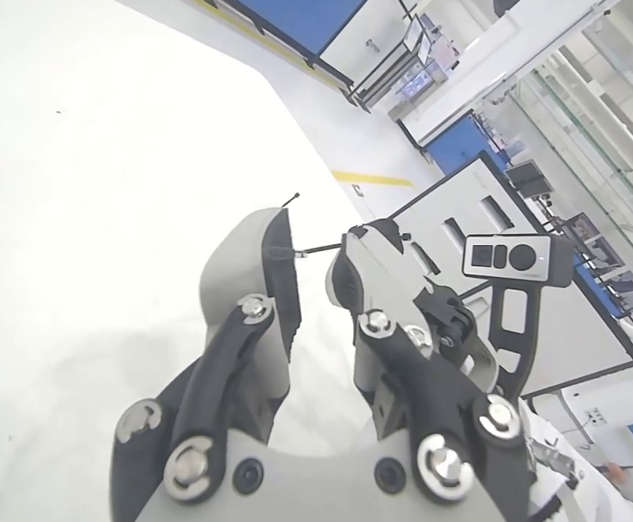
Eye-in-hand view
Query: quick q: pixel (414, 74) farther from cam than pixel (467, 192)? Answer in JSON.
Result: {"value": true}
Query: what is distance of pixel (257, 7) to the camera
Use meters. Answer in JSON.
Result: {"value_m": 1.90}
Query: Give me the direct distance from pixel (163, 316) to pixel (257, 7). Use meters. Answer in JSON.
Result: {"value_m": 2.36}
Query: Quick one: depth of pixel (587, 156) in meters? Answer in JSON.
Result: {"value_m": 3.35}
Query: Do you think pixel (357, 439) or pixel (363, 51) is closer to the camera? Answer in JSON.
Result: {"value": "pixel (357, 439)"}
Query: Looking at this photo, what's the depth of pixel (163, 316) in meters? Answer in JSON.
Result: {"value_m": 0.24}
